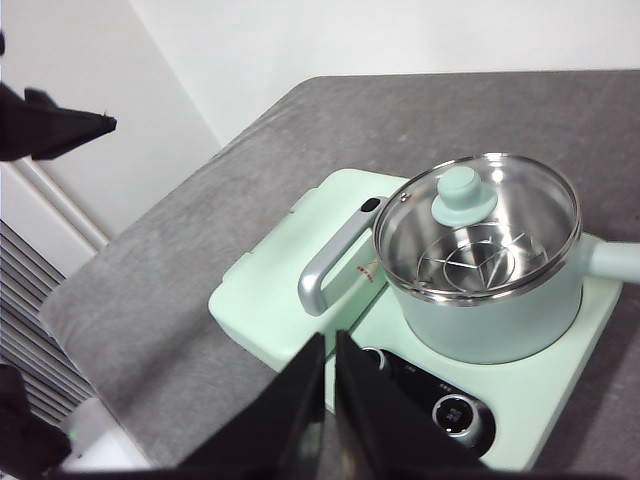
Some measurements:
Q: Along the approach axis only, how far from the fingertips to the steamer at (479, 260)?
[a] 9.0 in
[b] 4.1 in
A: a
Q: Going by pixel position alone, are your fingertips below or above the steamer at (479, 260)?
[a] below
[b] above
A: a
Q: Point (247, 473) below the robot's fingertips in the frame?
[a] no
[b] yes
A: b
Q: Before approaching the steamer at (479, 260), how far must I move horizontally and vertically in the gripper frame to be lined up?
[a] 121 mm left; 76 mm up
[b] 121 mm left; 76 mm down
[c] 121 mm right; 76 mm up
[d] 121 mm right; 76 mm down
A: d
